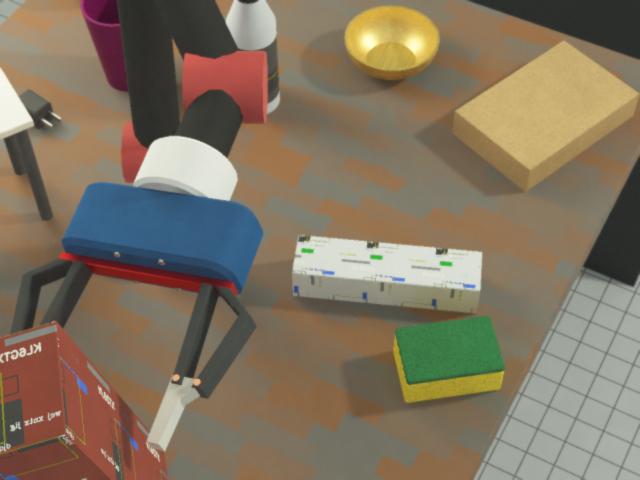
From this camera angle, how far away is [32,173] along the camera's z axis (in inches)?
44.36

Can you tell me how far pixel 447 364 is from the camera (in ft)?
3.385

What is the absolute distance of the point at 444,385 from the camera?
3.398 feet

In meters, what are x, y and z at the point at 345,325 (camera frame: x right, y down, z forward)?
(0.024, 0.081, 1.104)

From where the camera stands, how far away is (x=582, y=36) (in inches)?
67.77

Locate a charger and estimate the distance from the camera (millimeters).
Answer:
(38, 109), 1244 millimeters

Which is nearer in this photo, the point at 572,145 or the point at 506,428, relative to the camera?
the point at 572,145

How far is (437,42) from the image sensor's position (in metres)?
1.286

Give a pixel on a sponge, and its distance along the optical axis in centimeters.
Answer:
[448, 359], 103.5 centimeters

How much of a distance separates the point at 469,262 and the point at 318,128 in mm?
258

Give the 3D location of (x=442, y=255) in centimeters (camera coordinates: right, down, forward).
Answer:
(11.7, 1.5, 110.5)

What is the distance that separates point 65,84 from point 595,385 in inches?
42.31

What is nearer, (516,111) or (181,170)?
(181,170)

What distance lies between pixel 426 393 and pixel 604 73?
0.439 m

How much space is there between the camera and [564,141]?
119.7 cm

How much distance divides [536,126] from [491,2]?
23.73 inches

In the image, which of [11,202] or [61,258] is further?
[11,202]

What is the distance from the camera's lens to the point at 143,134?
101.5 cm

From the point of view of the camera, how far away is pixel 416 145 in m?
1.243
